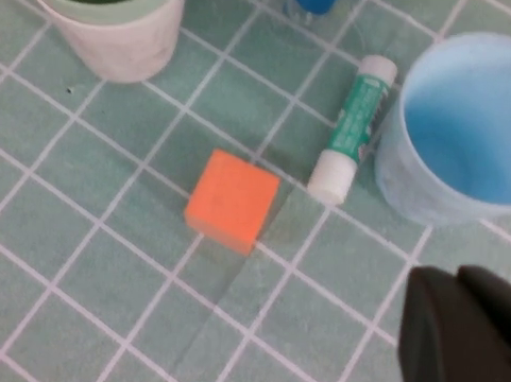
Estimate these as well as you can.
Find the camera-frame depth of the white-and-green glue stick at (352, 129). around 36.5 cm
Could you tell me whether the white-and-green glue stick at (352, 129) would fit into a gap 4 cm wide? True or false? true
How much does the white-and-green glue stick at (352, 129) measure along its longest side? around 9.3 cm
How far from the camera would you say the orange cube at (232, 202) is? around 32.2 cm
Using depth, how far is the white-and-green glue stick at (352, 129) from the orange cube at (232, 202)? around 9.1 cm
